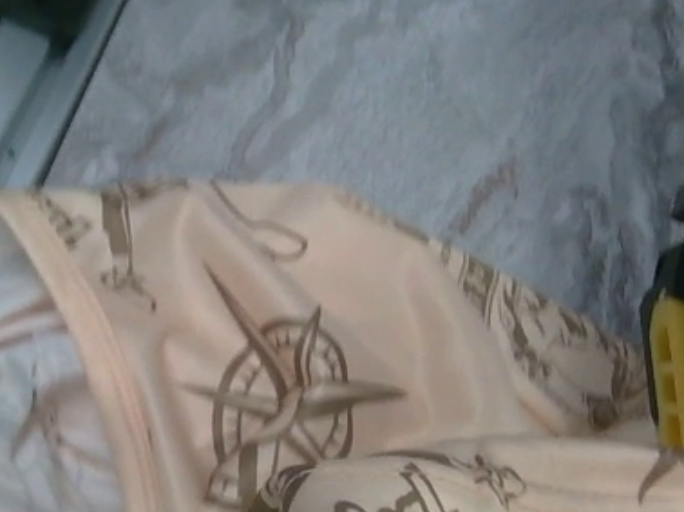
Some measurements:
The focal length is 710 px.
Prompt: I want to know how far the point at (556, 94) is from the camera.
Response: 44.9 cm

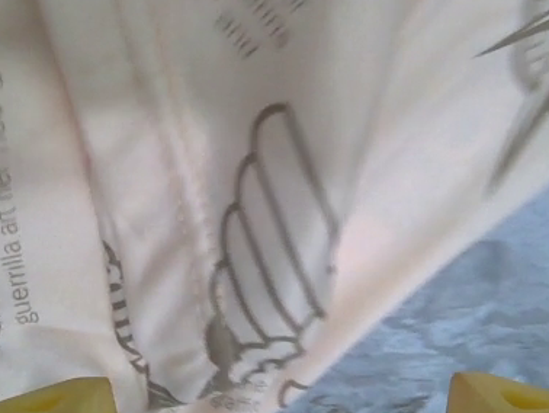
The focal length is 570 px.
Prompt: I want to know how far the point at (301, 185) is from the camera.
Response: 13.7 cm

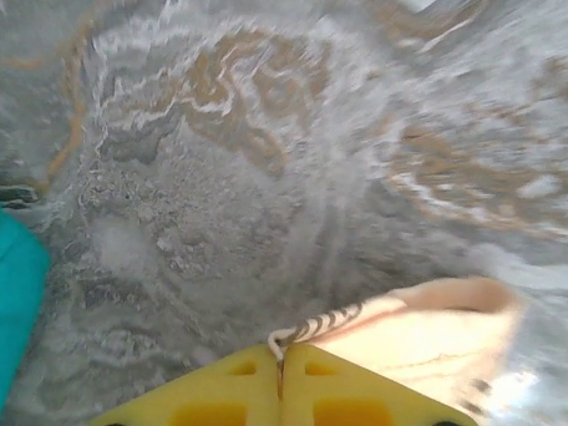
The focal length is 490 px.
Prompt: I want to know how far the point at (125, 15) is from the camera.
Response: 15.0 cm

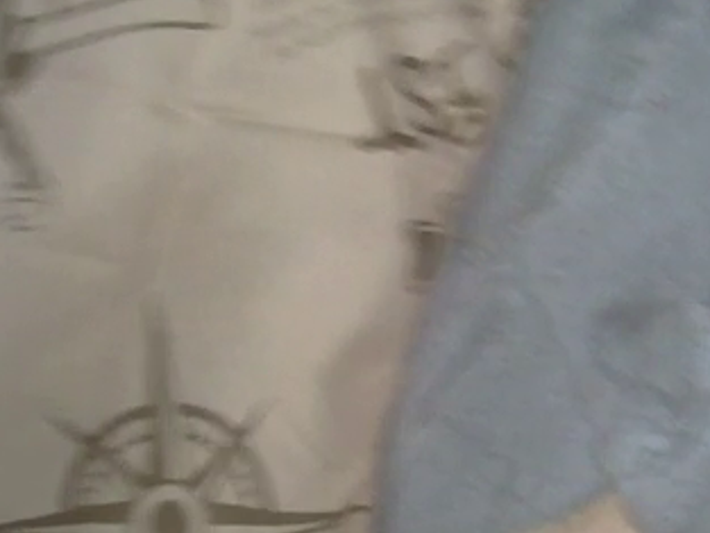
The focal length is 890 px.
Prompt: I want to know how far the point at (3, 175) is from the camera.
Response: 31.4 cm

